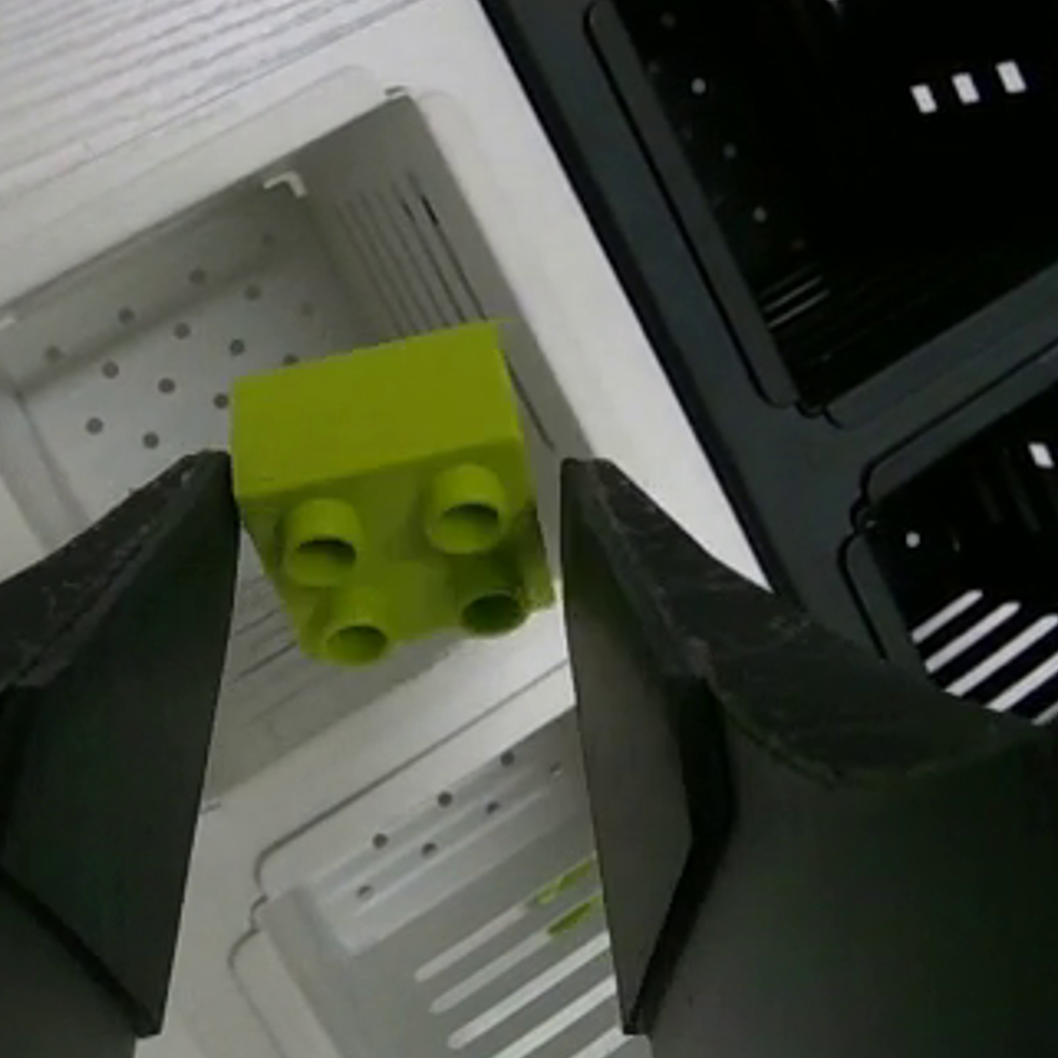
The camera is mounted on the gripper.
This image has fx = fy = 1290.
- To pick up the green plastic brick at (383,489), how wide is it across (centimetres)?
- about 3.2 cm
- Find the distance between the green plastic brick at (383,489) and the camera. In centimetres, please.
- about 14.6 cm
